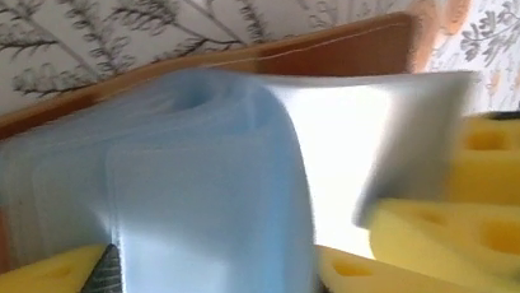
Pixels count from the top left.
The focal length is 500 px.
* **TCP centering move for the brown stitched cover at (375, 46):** 6 centimetres to the right, 1 centimetre up
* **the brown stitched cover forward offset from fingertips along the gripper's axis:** 9 centimetres
